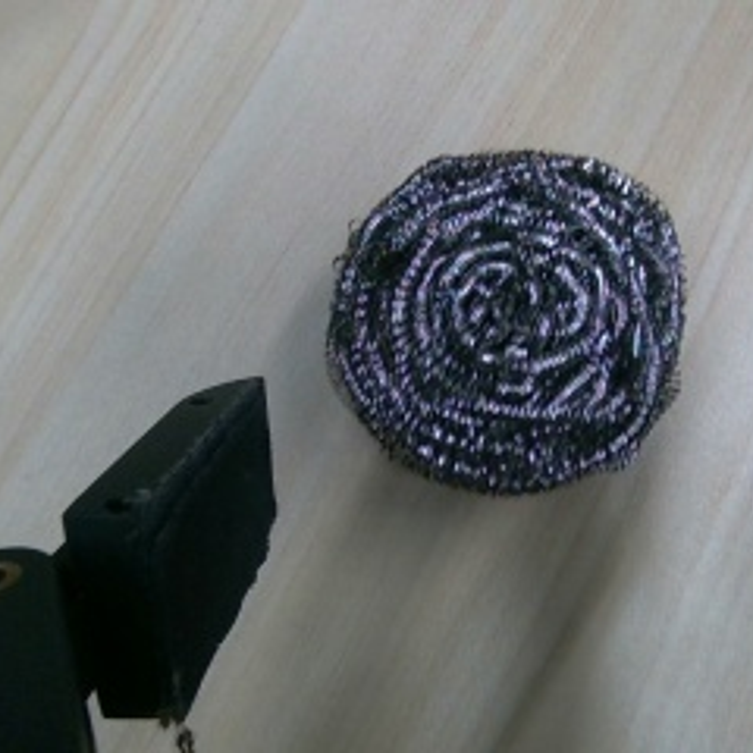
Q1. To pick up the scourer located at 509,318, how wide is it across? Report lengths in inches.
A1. The breadth of the scourer located at 509,318 is about 2.1 in.

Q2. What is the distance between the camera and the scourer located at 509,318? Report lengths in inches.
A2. The camera sees the scourer located at 509,318 at a depth of 3.9 in.

